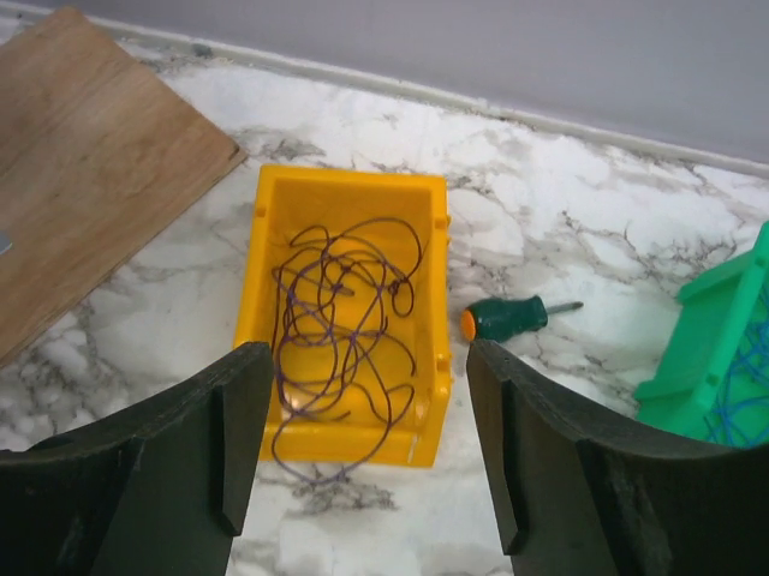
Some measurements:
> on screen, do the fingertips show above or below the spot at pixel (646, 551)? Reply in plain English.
The fingertips appear above the spot at pixel (646, 551) in the photo.
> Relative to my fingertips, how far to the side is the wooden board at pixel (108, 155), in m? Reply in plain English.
The side offset from the fingertips to the wooden board at pixel (108, 155) works out to 0.212 meters to the left.
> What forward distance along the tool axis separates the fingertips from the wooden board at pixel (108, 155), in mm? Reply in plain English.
Counting only the direction the gripper points, the wooden board at pixel (108, 155) is ahead of the jaw tips by 239 millimeters.
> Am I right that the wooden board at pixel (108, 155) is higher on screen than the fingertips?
Yes.
